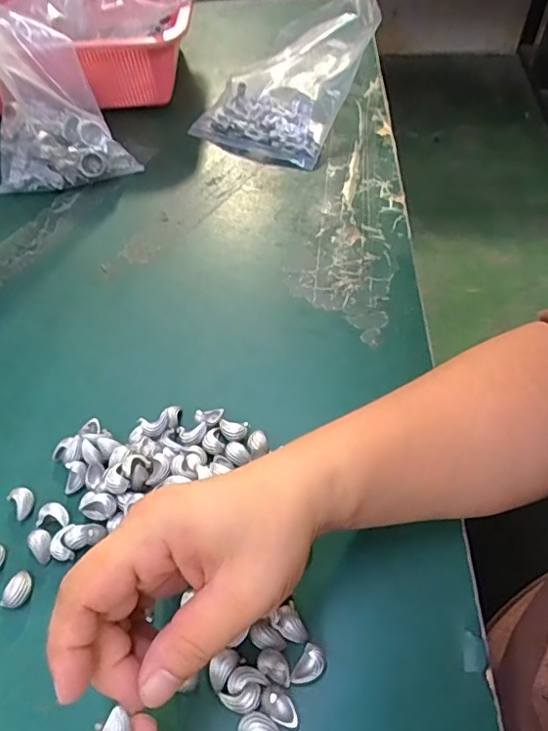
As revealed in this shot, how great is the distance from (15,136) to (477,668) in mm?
556

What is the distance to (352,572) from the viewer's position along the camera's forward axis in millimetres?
289

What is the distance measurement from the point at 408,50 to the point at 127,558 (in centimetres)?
236.1

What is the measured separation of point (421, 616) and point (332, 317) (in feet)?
0.70

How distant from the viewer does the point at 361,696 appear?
25.7cm

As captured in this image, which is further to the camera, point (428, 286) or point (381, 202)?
point (428, 286)

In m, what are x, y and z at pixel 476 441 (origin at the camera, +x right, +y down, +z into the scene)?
(0.099, 0.038, 0.269)

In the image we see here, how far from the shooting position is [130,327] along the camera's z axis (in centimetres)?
41.3

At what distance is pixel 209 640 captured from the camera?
0.20m

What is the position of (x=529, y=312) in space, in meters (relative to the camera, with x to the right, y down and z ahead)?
(0.638, -0.131, 1.385)

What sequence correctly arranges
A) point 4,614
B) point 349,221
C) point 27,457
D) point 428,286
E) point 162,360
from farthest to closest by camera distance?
1. point 428,286
2. point 349,221
3. point 162,360
4. point 27,457
5. point 4,614

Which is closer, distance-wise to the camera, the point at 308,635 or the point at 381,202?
the point at 308,635

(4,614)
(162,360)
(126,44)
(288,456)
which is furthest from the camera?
(126,44)

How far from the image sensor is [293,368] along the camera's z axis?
0.39 meters

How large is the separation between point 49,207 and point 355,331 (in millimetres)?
311

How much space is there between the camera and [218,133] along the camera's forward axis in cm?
55.3

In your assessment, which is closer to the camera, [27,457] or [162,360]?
[27,457]

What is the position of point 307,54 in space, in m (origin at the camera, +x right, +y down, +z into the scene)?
(0.033, -0.310, 0.555)

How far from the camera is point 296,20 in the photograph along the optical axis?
2.065ft

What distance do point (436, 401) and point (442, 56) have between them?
2.25 meters

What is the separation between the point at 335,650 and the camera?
26.9 centimetres

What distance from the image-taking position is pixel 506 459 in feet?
0.90

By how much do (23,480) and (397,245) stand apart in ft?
1.09
